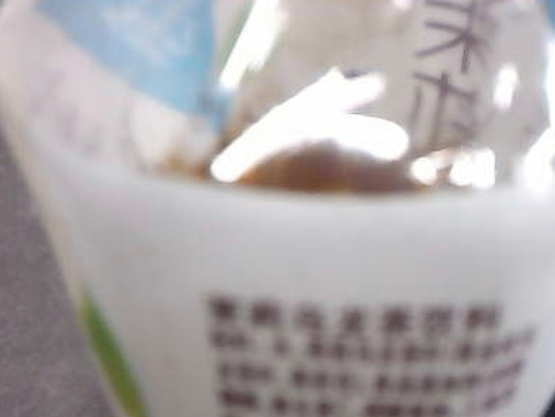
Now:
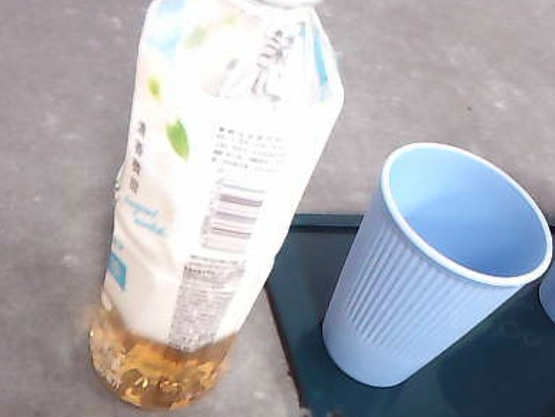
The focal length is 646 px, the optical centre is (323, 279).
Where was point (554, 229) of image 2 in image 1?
out of view
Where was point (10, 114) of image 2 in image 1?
hidden
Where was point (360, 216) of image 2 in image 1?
hidden
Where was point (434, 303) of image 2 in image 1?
out of view
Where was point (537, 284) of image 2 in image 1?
out of view
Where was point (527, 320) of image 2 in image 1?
out of view
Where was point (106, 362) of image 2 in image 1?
out of view
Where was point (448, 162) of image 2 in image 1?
out of view
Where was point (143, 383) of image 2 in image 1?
out of view
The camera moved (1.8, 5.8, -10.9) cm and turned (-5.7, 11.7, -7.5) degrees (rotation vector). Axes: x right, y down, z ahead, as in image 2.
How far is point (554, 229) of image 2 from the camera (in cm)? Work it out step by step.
In image 1: out of view, so can't triangulate
Estimated depth ≈ 49.4 cm
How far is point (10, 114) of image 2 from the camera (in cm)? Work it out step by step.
In image 1: hidden, so can't triangulate
Estimated depth ≈ 38.0 cm
